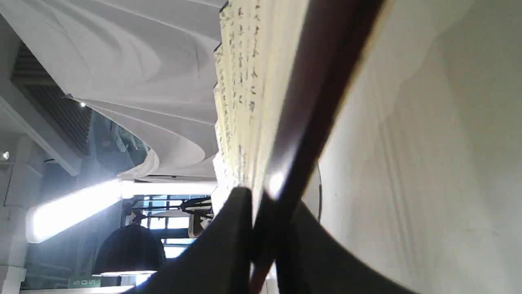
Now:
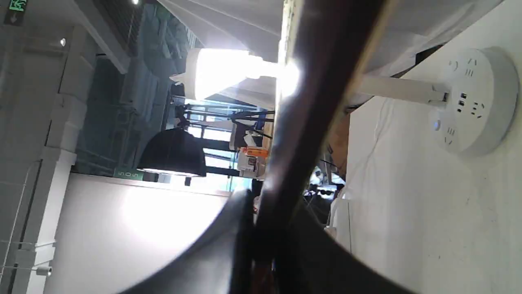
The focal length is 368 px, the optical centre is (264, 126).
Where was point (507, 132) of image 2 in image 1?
[319, 213]
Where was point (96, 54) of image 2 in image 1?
[43, 160]
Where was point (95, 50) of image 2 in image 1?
[43, 157]
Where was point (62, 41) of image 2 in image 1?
[5, 154]
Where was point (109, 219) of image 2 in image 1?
out of view
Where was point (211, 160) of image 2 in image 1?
[173, 250]
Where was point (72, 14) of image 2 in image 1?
[17, 125]
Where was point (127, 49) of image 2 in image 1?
[78, 150]
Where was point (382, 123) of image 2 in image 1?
hidden
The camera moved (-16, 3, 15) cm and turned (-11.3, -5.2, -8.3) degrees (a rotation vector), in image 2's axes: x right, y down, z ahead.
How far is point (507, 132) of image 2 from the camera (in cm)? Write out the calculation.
In image 1: (319, 213)
Lens distortion: small
Without the rotation = (319, 213) rotated by (11.3, 5.2, 8.3) degrees = (344, 149)
Disparity in x = 344 - 507 = -163 px
Pixels from centre = 344 - 264 = 80 px
Depth = (focal length × move right - pixels from centre × move ahead) / disparity = (368 × (-16) - 80 × 15) / (-163) = (-5888 - 1200) / (-163) = -7088 / (-163) = 43.5 cm
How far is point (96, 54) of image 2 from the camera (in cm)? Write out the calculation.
In image 1: (43, 160)
Lens distortion: small
Without the rotation = (43, 160) rotated by (11.3, 5.2, 8.3) degrees = (87, 59)
Disparity in x = 87 - 96 = -9 px, too small to triangulate
Depth ≈ 474.3 cm
